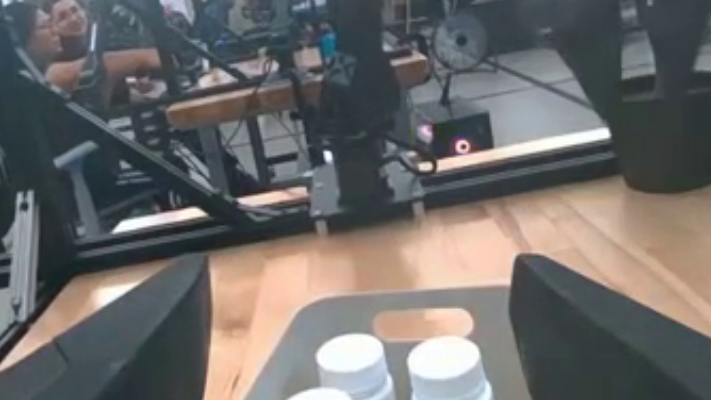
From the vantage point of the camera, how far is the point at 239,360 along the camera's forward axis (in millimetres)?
529

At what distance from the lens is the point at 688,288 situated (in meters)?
0.523

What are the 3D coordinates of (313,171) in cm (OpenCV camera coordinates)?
(-5.1, -3.5, 82.2)

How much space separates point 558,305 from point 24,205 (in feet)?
2.490

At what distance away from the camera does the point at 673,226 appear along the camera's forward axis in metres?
0.625

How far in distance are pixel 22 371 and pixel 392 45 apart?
2.215ft

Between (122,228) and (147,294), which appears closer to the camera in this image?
(147,294)

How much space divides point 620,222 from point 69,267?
1.926 feet

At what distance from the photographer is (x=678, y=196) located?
0.687 m

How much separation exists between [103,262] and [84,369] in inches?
29.93

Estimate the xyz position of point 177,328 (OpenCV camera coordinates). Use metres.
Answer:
(-0.022, 0.016, 0.085)

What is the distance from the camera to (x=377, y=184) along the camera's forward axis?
2.502 feet

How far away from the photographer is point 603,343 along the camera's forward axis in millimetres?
82

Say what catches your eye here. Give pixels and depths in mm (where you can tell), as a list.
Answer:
- basket [365, 305]
- black pot [673, 126]: 666 mm
- table [607, 269]

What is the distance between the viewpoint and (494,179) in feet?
2.547

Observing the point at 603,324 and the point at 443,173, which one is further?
the point at 443,173

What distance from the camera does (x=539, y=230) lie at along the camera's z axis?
67.3 cm
